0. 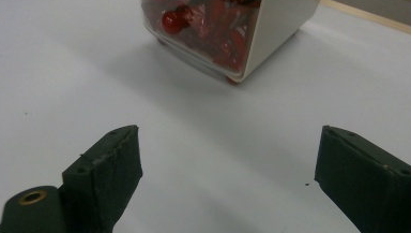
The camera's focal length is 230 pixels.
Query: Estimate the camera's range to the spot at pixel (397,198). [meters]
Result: 0.062 metres
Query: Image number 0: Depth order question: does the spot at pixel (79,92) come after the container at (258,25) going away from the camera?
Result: yes
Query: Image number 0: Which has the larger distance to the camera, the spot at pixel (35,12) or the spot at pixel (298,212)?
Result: the spot at pixel (35,12)
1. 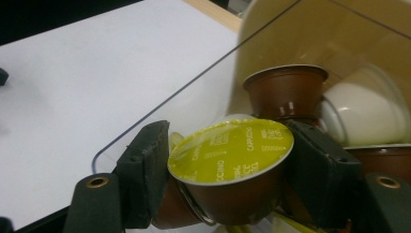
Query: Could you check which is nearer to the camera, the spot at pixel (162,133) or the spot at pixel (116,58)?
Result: the spot at pixel (162,133)
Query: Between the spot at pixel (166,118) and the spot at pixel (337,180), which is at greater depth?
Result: the spot at pixel (166,118)
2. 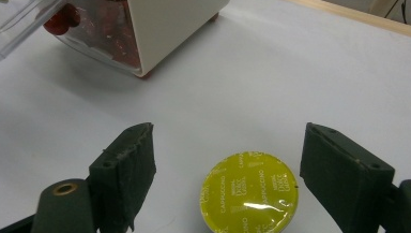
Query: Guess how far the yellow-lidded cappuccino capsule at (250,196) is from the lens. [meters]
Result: 0.120 metres
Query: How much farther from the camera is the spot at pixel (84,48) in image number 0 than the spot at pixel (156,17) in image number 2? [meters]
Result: 0.062 metres
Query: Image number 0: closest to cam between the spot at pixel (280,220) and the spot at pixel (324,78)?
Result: the spot at pixel (280,220)
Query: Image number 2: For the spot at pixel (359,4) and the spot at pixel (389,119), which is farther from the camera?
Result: the spot at pixel (359,4)
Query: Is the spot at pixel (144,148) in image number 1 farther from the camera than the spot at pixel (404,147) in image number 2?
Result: no
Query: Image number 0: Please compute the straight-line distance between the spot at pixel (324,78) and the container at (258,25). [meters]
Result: 0.111 metres
